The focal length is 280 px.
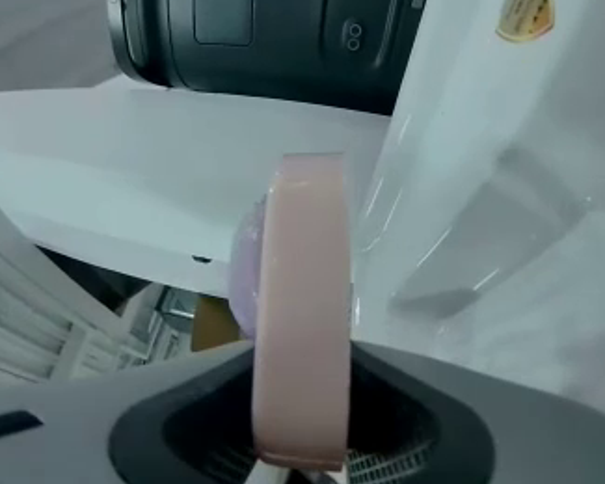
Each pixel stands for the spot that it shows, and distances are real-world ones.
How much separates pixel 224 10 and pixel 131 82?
0.875 ft

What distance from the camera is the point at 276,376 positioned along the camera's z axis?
8.0cm

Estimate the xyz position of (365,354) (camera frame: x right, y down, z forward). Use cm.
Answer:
(2.0, 3.7, 8.8)

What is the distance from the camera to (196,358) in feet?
0.289

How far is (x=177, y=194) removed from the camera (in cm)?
38.9

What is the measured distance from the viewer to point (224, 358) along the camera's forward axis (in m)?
0.089

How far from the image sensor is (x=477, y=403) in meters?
0.063

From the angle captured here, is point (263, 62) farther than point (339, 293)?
Yes

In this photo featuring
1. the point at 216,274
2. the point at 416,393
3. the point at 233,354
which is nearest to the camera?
the point at 416,393

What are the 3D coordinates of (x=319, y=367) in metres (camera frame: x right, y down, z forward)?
(0.005, 0.037, 0.080)

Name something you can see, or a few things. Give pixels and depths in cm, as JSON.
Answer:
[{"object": "dish", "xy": [304, 293], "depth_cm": 8.6}]

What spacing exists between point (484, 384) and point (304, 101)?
1.761ft

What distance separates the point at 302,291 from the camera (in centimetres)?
8.6

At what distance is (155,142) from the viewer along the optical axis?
0.395 metres

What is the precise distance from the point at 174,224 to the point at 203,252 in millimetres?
78

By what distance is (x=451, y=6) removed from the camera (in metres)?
0.122

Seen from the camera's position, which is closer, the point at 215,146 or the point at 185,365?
the point at 185,365

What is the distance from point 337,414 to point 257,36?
571mm
